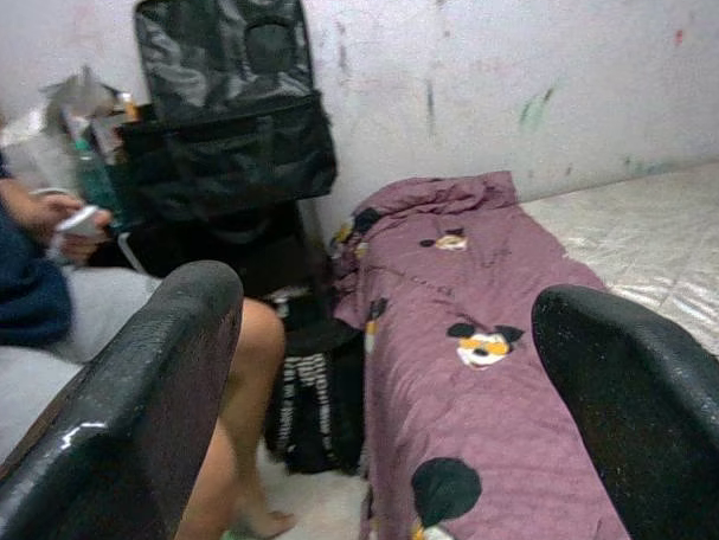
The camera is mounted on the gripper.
quick q: pixel (376, 140) farther from cam than pixel (2, 212)? (yes/no)
Answer:
Yes
Of the two, pixel (136, 379) and pixel (571, 481), which is closest to the camera?
Answer:
Pixel (136, 379)
Say how far pixel (136, 379) is from pixel (291, 26). Report lengths in metres.
Answer:
Approximately 1.266 m
what depth is pixel (119, 407) at
Report lengths in metres.
Answer:
Approximately 0.058 m
Pixel (291, 26) and pixel (294, 171): which one is nearer to the camera?
Answer:
Pixel (294, 171)
Could you work out the distance between pixel (376, 140) and pixel (2, 212), in metres?
Answer:
Approximately 0.876 m
